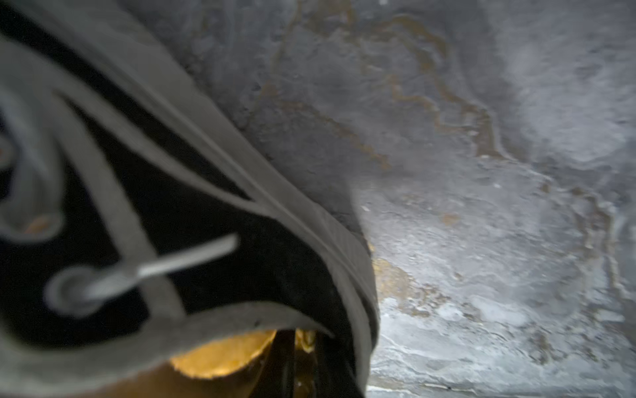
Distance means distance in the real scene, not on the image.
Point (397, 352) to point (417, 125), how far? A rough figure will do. I get 148 mm.
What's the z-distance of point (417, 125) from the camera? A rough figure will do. About 111 mm from the camera.
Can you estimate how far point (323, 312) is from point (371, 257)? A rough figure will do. About 59 mm apart.
